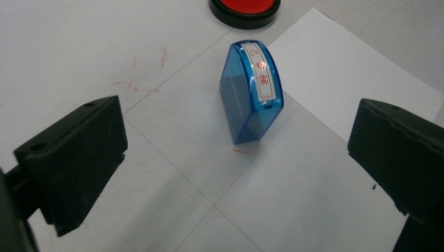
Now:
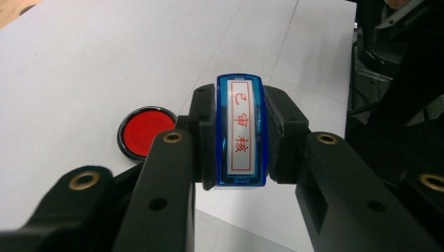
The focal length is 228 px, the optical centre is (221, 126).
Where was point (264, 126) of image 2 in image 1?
moved
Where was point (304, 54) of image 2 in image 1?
out of view
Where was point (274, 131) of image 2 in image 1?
on the gripper
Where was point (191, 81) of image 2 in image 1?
out of view
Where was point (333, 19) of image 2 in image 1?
out of view
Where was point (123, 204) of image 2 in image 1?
on the gripper
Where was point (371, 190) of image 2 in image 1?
on the gripper
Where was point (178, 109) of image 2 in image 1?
out of view
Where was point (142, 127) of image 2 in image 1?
out of view
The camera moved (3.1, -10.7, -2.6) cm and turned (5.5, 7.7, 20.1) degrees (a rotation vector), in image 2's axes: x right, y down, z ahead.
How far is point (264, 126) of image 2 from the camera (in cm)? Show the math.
Match in image 1: it moved, so can't triangulate
Depth by eye ≈ 9.7 cm
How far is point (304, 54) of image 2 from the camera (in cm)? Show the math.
Match in image 1: out of view, so can't triangulate
Depth by eye ≈ 34.8 cm
